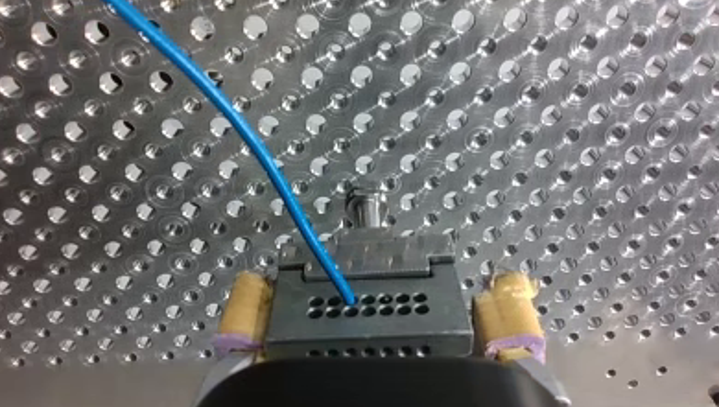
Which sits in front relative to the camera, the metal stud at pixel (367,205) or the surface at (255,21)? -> The surface at (255,21)
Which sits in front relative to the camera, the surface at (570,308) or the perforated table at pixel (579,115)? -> The perforated table at pixel (579,115)
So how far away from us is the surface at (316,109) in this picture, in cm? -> 23.2 centimetres
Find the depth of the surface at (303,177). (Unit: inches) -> 9.7 inches
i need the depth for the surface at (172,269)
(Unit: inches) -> 10.7 inches
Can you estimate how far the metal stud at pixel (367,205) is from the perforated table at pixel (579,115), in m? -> 0.098 metres
